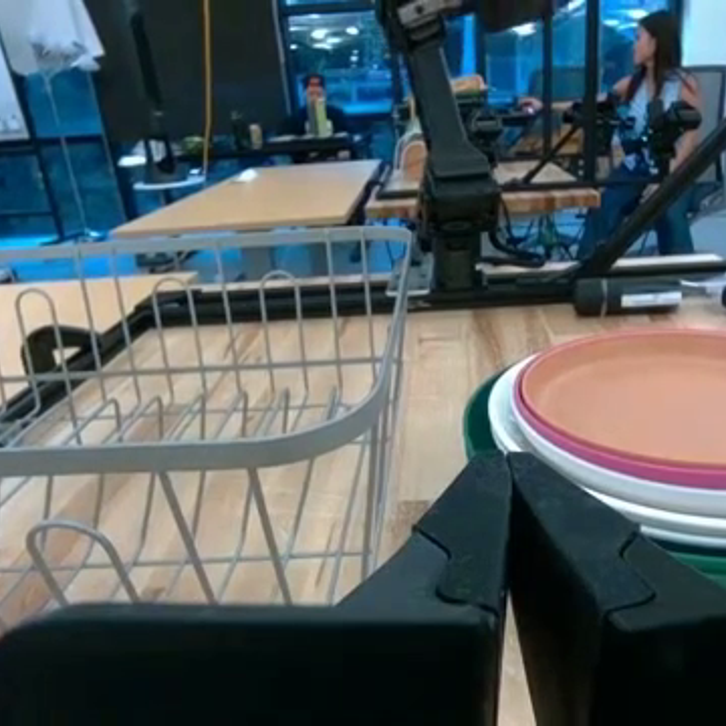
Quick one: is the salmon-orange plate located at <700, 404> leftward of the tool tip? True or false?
False

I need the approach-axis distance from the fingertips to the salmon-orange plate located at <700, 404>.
26.2 centimeters

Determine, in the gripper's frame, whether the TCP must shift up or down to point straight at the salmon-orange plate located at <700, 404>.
Down

